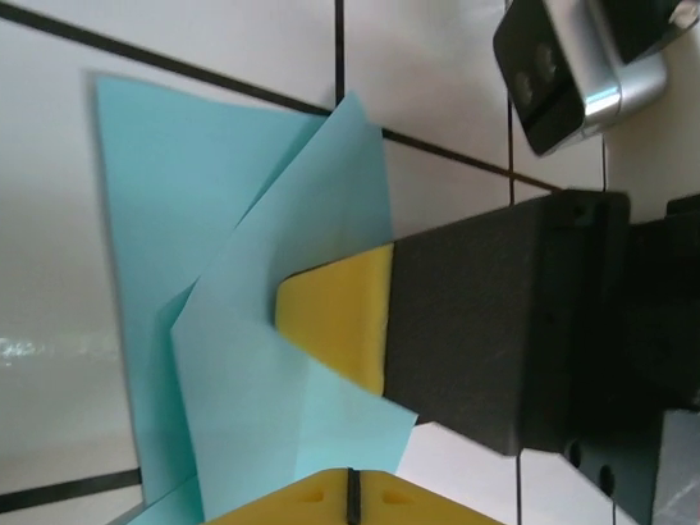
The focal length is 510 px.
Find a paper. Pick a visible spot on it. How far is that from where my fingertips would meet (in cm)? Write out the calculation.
Where the fingertips would meet: at (354, 494), depth ≈ 9.4 cm
Paper: at (188, 160), depth ≈ 12.9 cm
Forward = object depth - fingertip depth = 12.9 - 9.4 = 3.5 cm
Right of the fingertips ≈ -4.2 cm
Down from the fingertips ≈ -7.2 cm
Total distance = sqrt(forward^2 + right^2 + down^2) = sqrt(3.5^2 + (-4.2)^2 + (-7.2)^2) = 9.0 cm
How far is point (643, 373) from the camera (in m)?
0.100
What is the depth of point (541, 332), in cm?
11.6
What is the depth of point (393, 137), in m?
0.179
